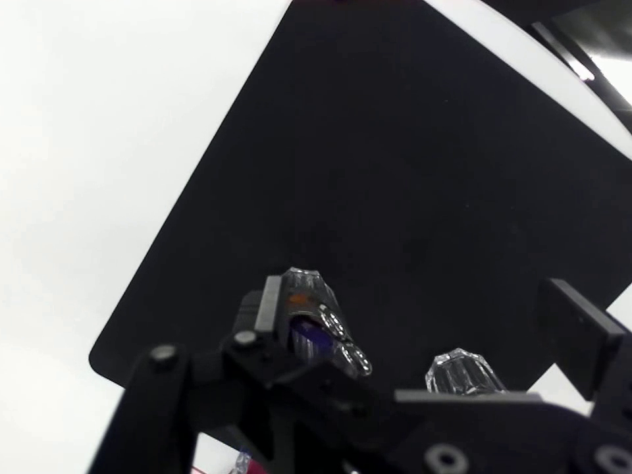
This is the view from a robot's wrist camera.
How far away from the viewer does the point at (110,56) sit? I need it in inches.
approximately 13.7 inches
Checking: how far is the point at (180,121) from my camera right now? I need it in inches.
approximately 14.3 inches
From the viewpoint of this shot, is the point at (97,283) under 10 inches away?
no
